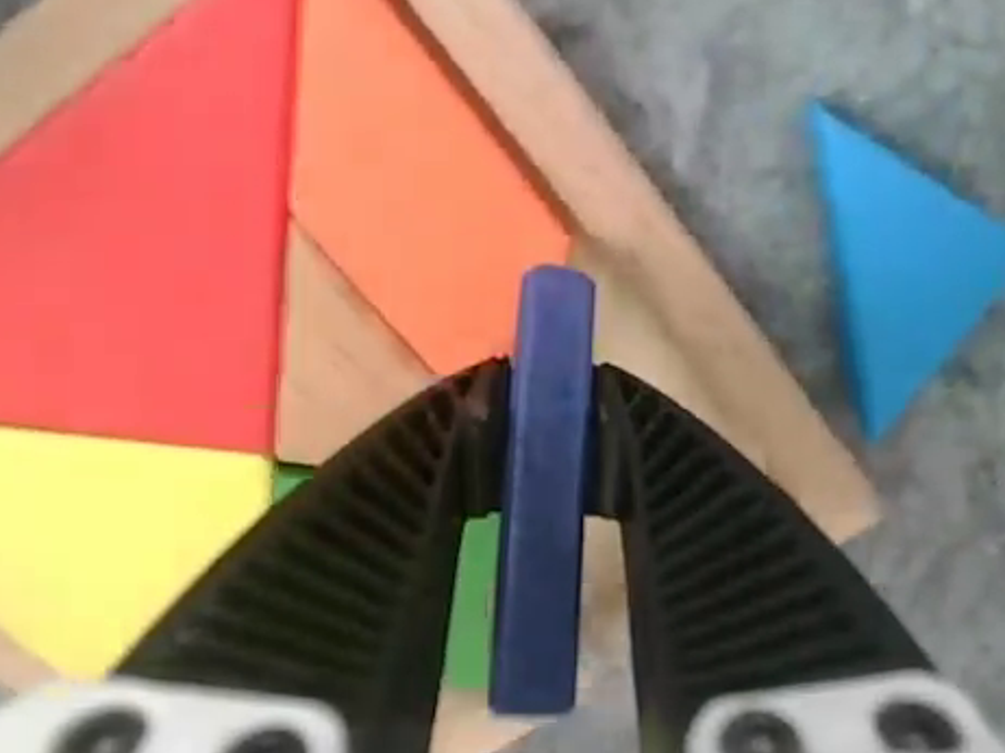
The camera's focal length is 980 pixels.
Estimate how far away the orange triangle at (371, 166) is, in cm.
13.1
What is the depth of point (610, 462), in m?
0.113
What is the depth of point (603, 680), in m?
0.162
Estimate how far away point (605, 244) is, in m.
0.132
